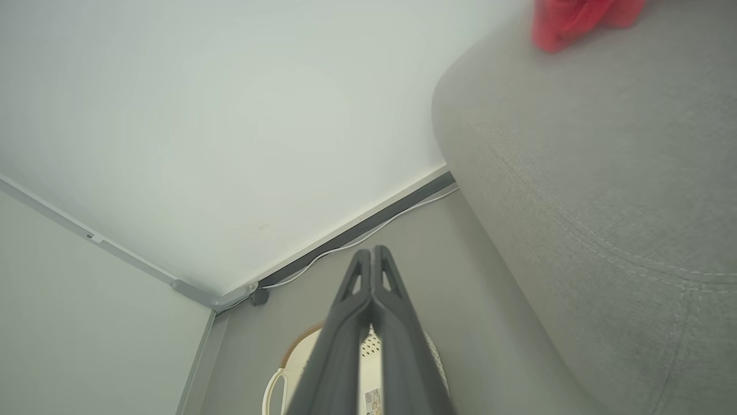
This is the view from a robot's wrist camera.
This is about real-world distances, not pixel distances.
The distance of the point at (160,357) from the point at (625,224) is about 106.5 centimeters.
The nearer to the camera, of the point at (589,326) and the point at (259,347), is the point at (589,326).
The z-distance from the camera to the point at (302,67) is 63.0 centimeters.
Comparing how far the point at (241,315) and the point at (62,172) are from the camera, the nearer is the point at (62,172).
